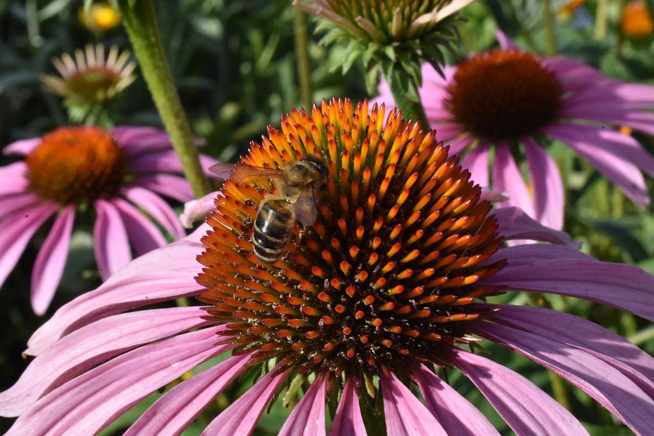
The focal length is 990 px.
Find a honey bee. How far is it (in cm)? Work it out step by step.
Position in the image: (284, 203)
Edges: (257, 258), (308, 154)
Apparent size = √((308 − 257)² + (258 − 154)²) = 116 px
Physical size ≈ 1.4 cm
Depth = focal length × physical size / apparent size = 990 × 1.4 / 116 = 11.9 cm
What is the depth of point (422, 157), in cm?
12.0
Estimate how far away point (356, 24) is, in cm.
14.2
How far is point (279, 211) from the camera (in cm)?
11.6
